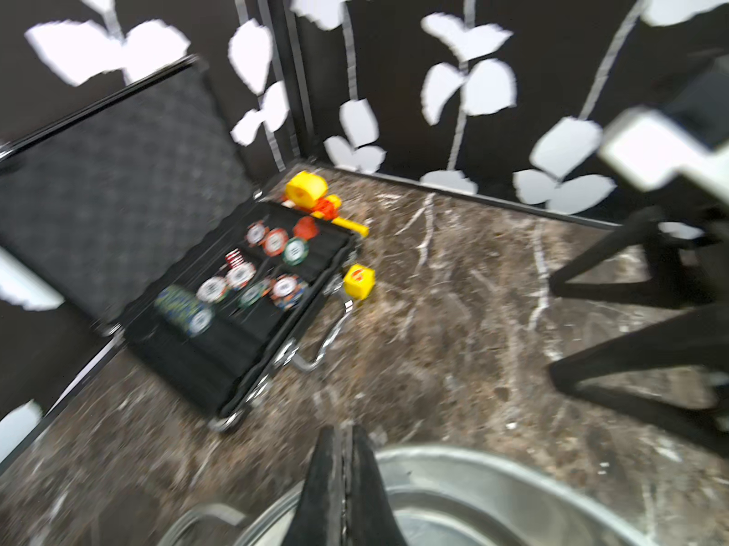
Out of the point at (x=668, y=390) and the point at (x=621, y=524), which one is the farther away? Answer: The point at (x=668, y=390).
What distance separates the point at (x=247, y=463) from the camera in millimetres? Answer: 305 millimeters.
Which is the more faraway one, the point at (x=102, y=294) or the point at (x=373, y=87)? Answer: The point at (x=373, y=87).
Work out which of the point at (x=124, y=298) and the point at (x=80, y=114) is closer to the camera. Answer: The point at (x=80, y=114).
